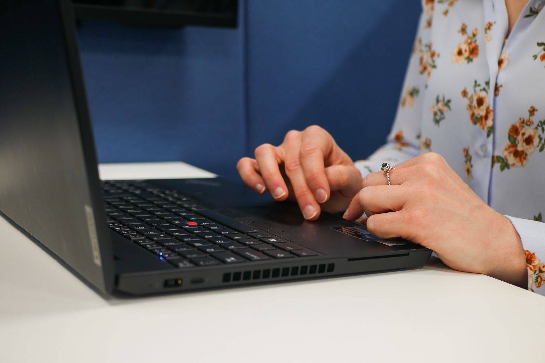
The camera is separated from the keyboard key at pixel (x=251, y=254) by 58cm.
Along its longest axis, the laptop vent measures 8cm.
